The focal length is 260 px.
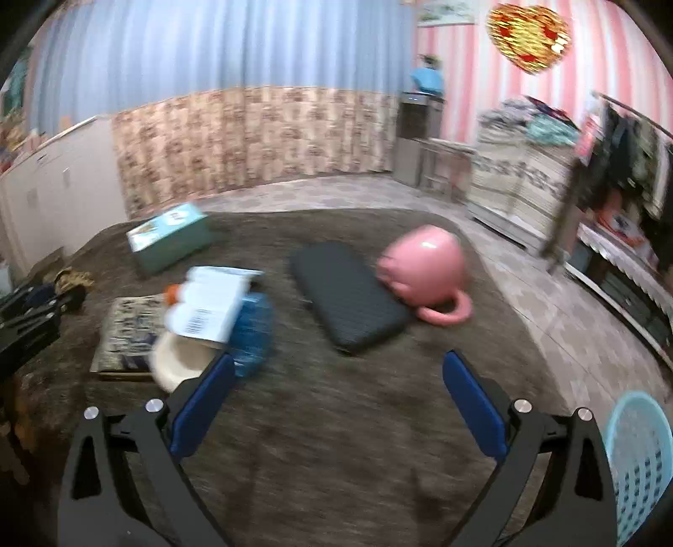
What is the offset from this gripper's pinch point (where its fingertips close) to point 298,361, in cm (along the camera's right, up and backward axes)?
(-3.4, -3.5, -8.1)

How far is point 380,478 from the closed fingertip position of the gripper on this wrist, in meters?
0.10

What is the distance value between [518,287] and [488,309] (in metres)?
1.24

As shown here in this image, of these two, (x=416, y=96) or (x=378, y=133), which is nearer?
(x=416, y=96)

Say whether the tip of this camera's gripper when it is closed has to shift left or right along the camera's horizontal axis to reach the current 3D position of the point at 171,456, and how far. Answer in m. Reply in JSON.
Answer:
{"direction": "left", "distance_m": 0.043}

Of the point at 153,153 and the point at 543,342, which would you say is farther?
the point at 153,153

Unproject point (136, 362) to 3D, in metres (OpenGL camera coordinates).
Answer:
(-0.176, -0.076, -0.167)

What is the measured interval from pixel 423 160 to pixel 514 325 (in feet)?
8.32

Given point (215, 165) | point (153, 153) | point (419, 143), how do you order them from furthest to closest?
point (419, 143) → point (215, 165) → point (153, 153)

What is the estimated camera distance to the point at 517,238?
5.144 ft

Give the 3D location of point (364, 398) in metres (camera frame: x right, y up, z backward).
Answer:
(0.021, -0.093, -0.183)

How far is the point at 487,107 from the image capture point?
174.7cm

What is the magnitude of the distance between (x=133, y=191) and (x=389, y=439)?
2.46 m

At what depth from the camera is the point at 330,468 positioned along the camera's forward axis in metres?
0.14

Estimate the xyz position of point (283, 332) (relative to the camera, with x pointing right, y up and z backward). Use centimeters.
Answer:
(-5.0, -5.2, -23.5)

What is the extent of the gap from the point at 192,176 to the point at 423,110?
2.29 metres

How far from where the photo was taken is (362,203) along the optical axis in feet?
6.51

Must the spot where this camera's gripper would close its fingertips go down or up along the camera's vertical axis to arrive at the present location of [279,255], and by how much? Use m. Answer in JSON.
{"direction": "up", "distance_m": 0.063}

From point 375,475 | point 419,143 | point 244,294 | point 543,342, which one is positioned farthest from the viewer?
point 419,143

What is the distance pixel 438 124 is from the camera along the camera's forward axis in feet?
7.25

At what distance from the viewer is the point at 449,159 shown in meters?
2.23

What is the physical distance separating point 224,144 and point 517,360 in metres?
2.38

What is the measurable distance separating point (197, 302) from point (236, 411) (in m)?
0.09

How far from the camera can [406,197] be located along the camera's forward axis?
219.1 centimetres

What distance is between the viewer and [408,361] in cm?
21.0

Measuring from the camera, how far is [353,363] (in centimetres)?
21.0

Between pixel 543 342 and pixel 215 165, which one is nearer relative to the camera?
pixel 543 342
